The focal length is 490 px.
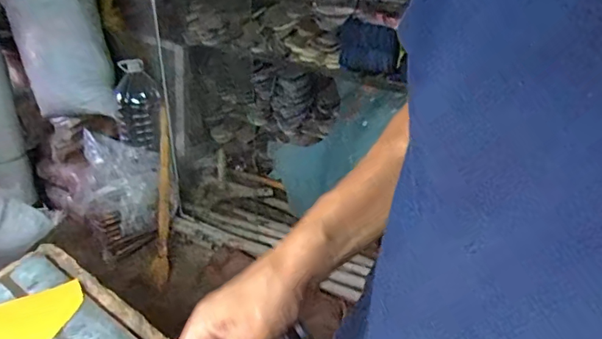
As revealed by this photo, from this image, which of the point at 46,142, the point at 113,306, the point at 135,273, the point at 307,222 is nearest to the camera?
the point at 307,222

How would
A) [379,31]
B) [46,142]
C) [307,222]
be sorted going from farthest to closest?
[46,142], [379,31], [307,222]

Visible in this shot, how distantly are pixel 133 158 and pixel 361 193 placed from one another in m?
1.573

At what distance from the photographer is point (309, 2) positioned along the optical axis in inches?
60.93

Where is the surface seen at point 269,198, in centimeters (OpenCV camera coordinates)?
(-12.3, 11.3, 191.2)

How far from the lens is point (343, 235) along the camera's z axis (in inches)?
15.45

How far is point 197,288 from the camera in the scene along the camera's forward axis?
5.731ft

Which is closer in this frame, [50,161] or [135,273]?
[135,273]

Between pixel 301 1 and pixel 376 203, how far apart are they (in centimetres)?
127.6

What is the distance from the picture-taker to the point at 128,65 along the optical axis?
5.904ft

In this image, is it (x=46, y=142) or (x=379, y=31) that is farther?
(x=46, y=142)

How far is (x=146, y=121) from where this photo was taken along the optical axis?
1.857 metres

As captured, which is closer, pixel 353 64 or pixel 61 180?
pixel 353 64

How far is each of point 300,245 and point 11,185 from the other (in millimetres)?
1145

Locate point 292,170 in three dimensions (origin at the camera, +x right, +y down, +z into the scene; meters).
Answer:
(-0.031, 0.003, 1.845)

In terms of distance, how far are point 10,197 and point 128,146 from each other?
65.7 centimetres

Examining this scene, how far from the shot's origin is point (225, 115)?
75.15 inches

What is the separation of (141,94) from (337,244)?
1.613 metres

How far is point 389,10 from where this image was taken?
1.364 meters

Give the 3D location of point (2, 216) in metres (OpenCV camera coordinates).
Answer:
(-0.719, 0.114, 1.177)

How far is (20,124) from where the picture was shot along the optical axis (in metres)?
1.924

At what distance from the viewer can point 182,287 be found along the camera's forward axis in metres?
1.739

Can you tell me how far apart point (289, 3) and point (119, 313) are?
1228mm
